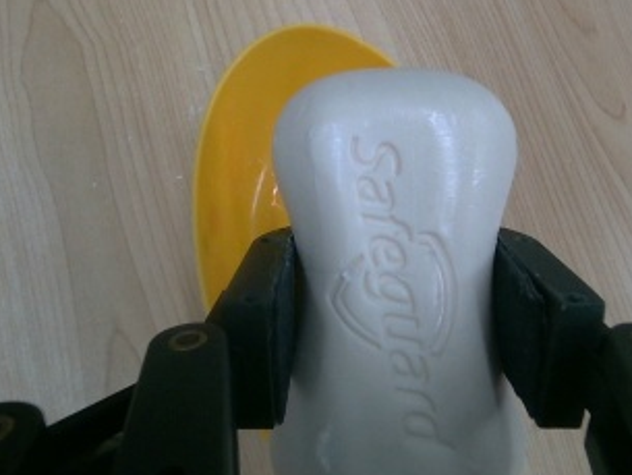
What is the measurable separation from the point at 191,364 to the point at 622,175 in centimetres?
20.1

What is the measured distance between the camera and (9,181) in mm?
169

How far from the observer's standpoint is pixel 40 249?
0.165 metres

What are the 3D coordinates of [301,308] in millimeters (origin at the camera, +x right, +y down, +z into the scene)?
(-2, 12, 78)

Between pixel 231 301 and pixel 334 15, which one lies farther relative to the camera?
pixel 334 15

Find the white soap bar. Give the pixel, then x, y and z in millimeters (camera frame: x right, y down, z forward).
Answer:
[398, 262], at (13, 4, 68)

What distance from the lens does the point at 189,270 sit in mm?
167

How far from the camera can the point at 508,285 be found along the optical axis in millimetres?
74

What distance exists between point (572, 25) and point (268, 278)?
0.680ft

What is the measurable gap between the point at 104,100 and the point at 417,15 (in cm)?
13.2

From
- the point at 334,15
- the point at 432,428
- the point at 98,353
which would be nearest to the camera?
the point at 432,428

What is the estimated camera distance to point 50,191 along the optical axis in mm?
169

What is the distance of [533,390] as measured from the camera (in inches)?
2.66

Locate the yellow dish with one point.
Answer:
(228,187)

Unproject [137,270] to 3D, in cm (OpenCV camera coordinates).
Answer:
(-6.3, 1.2, 16.6)

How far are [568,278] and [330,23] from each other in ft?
0.513

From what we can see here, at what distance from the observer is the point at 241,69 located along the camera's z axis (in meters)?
0.169

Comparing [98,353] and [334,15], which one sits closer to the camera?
[98,353]

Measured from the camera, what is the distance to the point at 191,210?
17.1 cm
